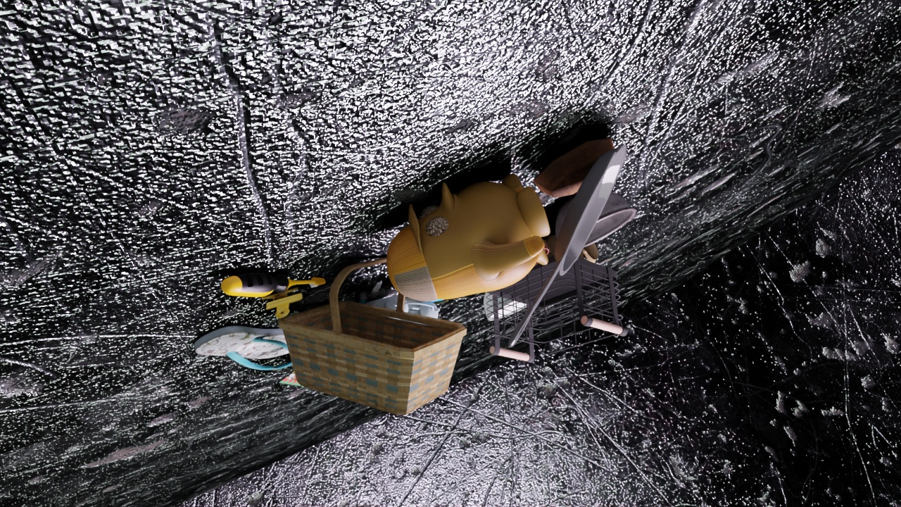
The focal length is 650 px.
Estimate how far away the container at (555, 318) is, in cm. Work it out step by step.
Opposite edges: (485, 311), (615, 275)
Actual size across the line of sight: about 25.1 cm
Size in the image = sqrt((615 - 485)^2 + (311 - 275)^2) = 135 px
Distance from the camera = focal length * actual size / size in the image = 650 * 25.1 / 135 = 120.9 cm
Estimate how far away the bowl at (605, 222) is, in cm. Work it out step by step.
Opposite edges: (555, 223), (634, 216)
Actual size across the line of sight: about 13.8 cm
Size in the image = sqrt((634 - 555)^2 + (223 - 216)^2) = 79 px
Distance from the camera = focal length * actual size / size in the image = 650 * 13.8 / 79 = 113.5 cm
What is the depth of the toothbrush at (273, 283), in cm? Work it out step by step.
Opposite edges: (220, 284), (323, 284)
Actual size across the line of sight: about 13.1 cm
Size in the image = 323 - 220 = 103 px
Distance from the camera = focal length * actual size / size in the image = 650 * 13.1 / 103 = 82.7 cm
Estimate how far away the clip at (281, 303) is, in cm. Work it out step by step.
Opposite edges: (300, 292), (278, 318)
Actual size across the line of sight: about 4.9 cm
Size in the image = sqrt((300 - 278)^2 + (318 - 292)^2) = 34 px
Distance from the camera = focal length * actual size / size in the image = 650 * 4.9 / 34 = 93.7 cm
